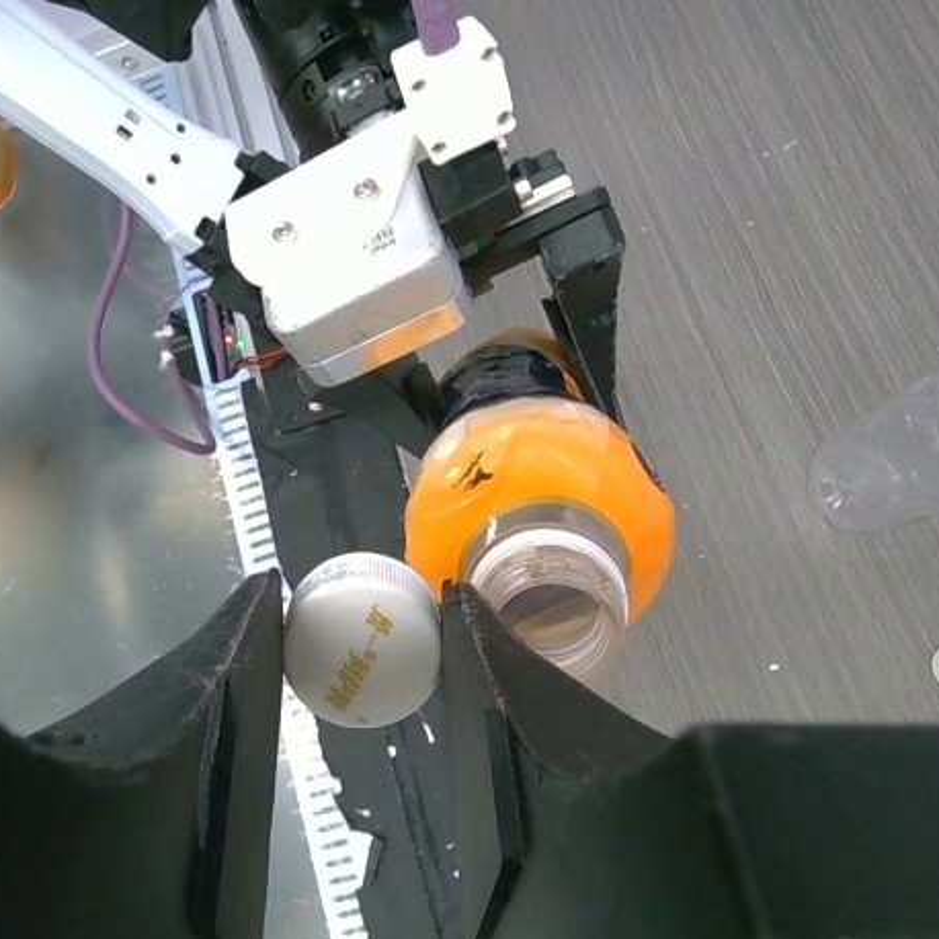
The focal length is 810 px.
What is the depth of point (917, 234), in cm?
53.9
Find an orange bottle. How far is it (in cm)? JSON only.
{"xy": [536, 507], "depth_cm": 16.9}
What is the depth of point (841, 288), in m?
0.541
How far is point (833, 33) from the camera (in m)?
0.579
